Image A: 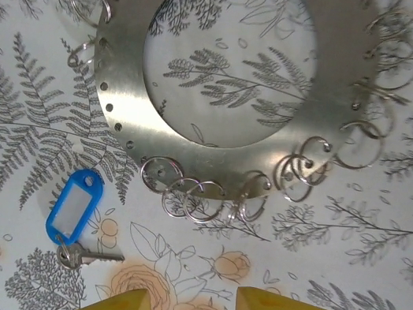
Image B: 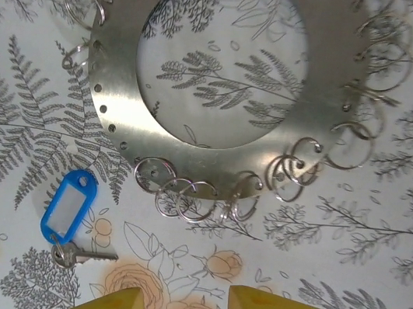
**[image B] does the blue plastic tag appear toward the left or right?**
Left

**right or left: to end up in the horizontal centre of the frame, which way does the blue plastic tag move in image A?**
Right

